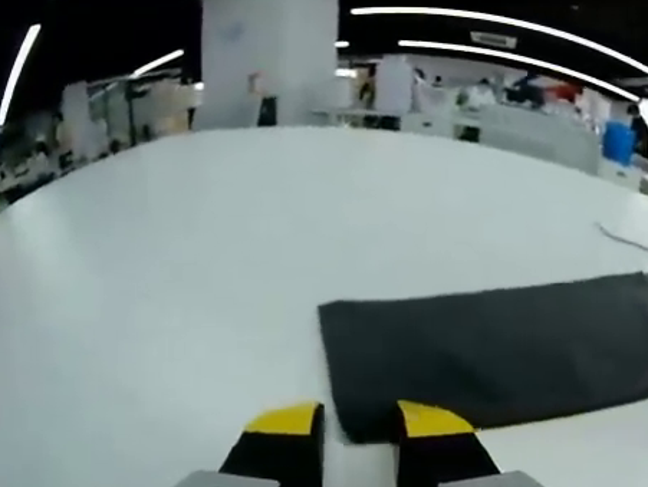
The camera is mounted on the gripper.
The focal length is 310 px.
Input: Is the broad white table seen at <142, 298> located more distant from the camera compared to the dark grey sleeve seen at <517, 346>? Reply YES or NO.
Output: YES.
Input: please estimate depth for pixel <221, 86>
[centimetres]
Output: 251 cm.
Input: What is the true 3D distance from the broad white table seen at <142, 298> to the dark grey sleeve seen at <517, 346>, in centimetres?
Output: 27 cm.
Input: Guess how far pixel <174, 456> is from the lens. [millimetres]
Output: 103 mm.
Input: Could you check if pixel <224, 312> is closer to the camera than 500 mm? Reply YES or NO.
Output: YES.
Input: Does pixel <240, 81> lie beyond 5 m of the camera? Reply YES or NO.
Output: NO.
